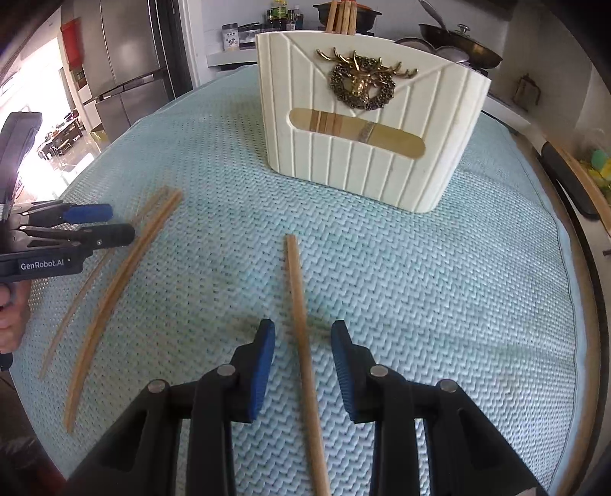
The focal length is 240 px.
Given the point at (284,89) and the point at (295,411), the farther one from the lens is the point at (284,89).
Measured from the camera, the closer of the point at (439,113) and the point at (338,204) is the point at (439,113).
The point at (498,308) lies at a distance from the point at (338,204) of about 15.3 cm.
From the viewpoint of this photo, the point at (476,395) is 10.0 cm away.
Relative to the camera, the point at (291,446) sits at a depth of 9.4 cm.
